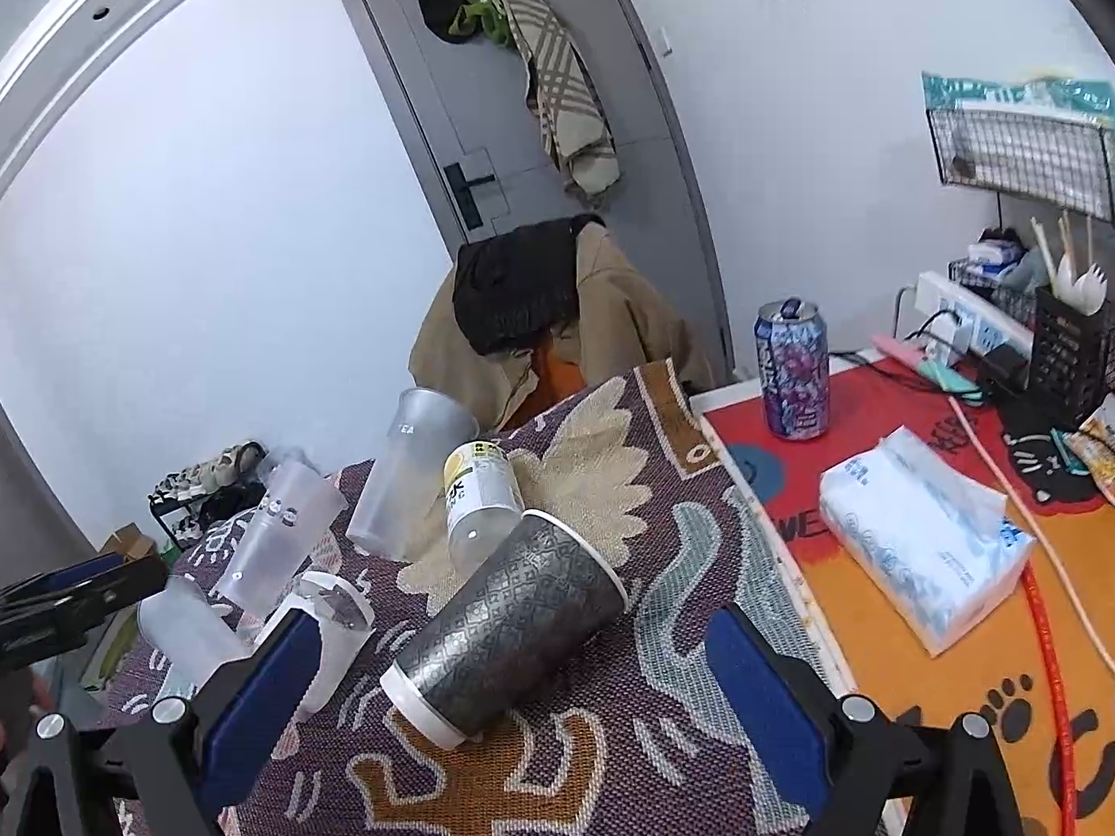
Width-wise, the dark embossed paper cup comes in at 6.9 cm.
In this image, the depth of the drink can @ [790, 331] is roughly 32.3 cm.
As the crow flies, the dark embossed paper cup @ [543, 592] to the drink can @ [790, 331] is 27.3 cm.
